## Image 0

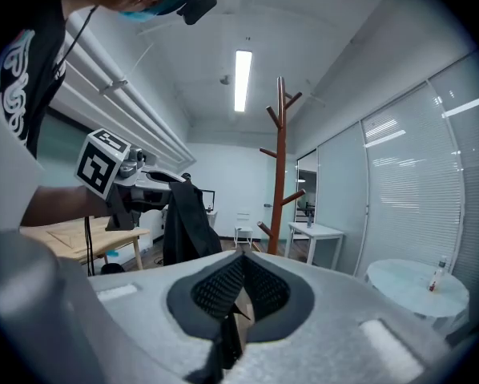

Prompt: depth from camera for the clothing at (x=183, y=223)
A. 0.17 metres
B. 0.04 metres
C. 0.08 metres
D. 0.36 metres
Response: A.

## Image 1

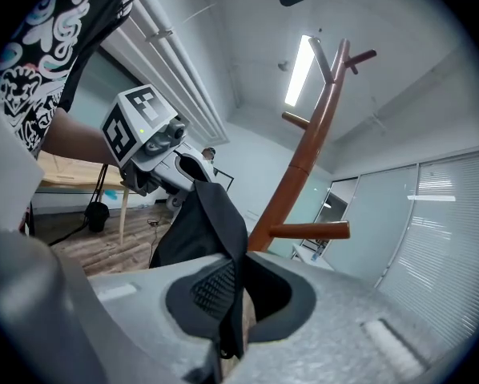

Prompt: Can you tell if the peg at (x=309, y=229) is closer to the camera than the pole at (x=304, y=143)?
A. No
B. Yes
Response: B.

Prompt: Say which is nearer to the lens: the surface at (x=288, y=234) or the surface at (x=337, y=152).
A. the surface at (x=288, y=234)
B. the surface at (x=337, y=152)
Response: A.

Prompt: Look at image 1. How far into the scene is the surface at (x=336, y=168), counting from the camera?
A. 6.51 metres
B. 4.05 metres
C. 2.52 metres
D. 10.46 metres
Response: C.

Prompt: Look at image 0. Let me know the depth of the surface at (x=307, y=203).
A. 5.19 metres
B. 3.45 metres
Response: B.

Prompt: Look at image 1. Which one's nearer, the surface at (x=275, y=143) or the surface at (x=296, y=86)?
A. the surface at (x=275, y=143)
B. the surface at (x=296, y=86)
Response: B.

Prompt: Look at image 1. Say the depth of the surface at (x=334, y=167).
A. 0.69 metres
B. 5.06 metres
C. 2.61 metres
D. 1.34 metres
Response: C.

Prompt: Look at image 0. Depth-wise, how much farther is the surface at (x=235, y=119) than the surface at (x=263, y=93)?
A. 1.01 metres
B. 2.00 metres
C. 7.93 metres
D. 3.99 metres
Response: A.

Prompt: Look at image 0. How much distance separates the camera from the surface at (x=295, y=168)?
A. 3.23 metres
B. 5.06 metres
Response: A.

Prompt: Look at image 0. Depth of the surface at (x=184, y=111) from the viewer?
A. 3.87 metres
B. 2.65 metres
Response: B.

